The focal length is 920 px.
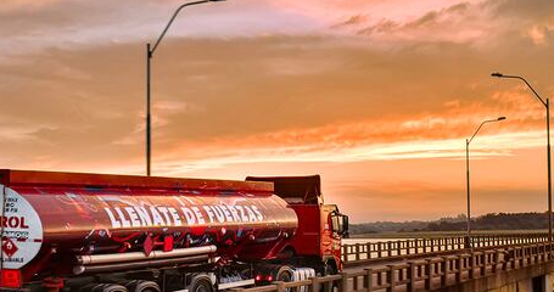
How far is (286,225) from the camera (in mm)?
27632

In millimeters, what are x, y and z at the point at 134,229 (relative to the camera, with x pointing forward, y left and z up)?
(19470, 3060, -1791)

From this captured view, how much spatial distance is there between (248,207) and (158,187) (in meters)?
4.77

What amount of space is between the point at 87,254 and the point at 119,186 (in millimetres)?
2283

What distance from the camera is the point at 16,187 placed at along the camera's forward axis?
17050 millimetres

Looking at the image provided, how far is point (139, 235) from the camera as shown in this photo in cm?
1961

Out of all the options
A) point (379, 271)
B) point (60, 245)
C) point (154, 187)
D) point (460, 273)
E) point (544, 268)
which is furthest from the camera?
point (544, 268)

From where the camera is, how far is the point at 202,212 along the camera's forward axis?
74.5 ft

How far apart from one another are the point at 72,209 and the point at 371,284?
362 inches

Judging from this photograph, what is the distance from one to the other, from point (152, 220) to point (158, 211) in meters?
0.46

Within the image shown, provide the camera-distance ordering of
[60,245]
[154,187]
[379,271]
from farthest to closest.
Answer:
[379,271] > [154,187] > [60,245]

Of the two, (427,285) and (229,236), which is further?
(427,285)

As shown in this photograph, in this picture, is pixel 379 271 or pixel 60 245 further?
pixel 379 271

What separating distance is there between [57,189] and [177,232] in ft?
13.2

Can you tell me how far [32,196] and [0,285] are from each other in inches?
70.1

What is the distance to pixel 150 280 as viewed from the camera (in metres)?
20.4

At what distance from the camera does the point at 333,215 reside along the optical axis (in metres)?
30.9

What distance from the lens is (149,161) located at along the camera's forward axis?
92.8 feet

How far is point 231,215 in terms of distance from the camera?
79.7ft

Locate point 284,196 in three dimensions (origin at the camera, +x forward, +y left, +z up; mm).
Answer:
(30654, -240, -1691)

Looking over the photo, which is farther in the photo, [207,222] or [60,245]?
[207,222]

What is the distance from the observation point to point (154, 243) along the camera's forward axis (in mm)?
20168

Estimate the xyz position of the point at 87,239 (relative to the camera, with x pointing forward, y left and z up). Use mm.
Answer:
(17878, 3762, -1844)
